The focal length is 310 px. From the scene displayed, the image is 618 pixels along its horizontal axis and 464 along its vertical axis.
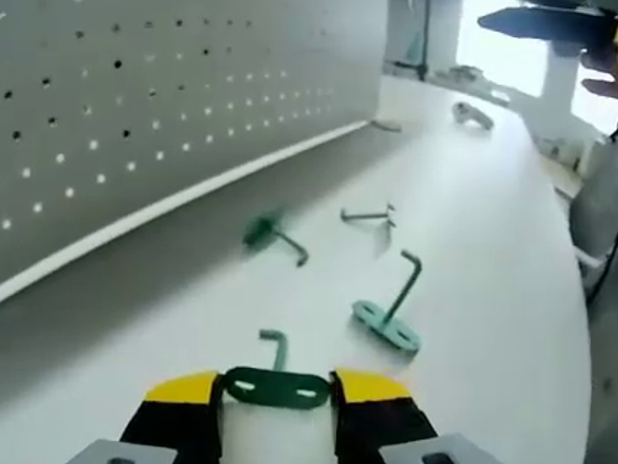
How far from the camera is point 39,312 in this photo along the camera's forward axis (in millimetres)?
131

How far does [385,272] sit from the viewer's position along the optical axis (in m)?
0.20

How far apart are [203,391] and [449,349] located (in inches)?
5.28

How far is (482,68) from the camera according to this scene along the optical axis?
154.01 inches

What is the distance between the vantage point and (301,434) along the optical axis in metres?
0.11

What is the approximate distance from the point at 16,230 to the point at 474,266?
33.3cm

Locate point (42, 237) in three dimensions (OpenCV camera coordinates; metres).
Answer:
(-0.179, 0.004, 0.149)

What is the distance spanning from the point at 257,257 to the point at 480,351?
0.516 ft

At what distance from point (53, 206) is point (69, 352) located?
9.9 cm

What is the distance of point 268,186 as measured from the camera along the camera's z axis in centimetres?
29.0

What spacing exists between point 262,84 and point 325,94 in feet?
0.42

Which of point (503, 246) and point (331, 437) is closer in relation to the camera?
point (331, 437)

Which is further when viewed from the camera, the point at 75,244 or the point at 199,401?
the point at 75,244

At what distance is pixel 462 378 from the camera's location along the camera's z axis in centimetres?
13.7

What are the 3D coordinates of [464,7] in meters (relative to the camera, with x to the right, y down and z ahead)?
(2.690, -3.581, 3.490)

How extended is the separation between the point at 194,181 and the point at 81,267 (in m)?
0.12

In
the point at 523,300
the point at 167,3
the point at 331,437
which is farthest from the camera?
the point at 523,300

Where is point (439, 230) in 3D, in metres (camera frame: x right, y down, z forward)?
(0.116, -0.001, 0.255)

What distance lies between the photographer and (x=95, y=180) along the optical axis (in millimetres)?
173

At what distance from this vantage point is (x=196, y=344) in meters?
0.14

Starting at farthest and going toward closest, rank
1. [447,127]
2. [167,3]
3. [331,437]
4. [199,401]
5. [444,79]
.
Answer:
[444,79]
[447,127]
[167,3]
[331,437]
[199,401]

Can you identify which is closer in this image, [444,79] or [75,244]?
[75,244]

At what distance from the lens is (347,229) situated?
243 millimetres
